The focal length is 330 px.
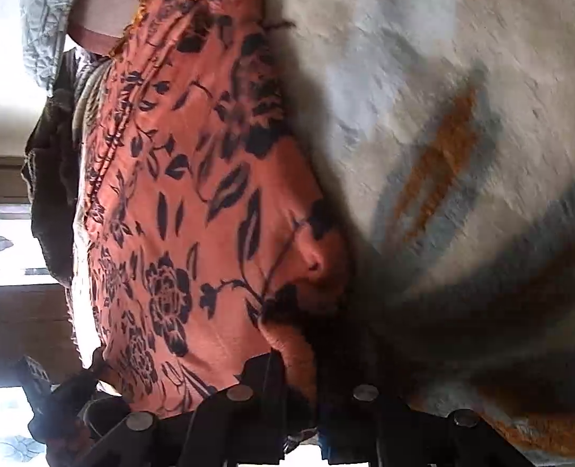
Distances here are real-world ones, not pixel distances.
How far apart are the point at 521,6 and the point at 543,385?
0.327 feet

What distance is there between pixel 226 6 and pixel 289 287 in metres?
0.171

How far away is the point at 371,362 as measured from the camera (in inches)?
3.91

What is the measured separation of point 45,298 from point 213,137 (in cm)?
133.5

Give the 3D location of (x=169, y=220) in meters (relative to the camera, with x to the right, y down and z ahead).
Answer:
(-0.076, -0.009, 0.201)

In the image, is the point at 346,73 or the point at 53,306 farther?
the point at 53,306

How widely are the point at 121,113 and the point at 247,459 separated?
342 mm

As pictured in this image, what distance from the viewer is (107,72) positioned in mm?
609

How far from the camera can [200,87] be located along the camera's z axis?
0.172 meters

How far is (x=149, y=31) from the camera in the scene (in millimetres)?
282

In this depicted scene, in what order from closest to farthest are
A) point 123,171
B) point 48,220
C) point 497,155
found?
point 497,155
point 123,171
point 48,220

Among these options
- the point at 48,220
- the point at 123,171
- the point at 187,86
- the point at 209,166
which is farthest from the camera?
the point at 48,220

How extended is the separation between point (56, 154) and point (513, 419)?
3.260 ft

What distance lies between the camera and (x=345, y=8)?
10.0cm

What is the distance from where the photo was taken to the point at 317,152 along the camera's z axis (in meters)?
0.112

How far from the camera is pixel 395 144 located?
87mm

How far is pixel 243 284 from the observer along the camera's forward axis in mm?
137

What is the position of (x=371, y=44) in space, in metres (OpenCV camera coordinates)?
(0.027, -0.063, 0.092)

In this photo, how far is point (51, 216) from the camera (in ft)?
2.336

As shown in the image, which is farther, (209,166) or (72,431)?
(72,431)

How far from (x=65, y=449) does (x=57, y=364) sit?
0.944 m

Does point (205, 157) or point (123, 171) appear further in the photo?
point (123, 171)

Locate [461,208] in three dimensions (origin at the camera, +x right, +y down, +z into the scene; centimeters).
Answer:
(4.4, -0.7, 7.3)
